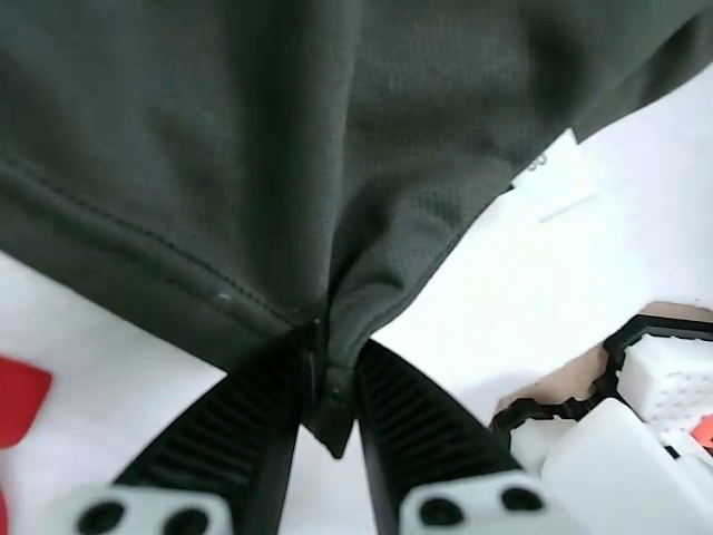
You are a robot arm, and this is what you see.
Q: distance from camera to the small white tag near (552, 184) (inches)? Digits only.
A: 5.7
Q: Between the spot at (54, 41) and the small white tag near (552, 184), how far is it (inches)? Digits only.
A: 4.9
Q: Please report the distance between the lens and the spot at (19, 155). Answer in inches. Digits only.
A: 4.0
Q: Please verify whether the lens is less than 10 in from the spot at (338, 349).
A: Yes.
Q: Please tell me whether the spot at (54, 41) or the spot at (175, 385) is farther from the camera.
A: spot at (175, 385)
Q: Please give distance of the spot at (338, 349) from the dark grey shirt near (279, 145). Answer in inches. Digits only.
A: 2.0
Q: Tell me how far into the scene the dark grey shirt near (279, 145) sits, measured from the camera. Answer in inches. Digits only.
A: 4.4
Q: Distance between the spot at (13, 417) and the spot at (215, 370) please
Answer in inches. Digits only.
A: 2.0
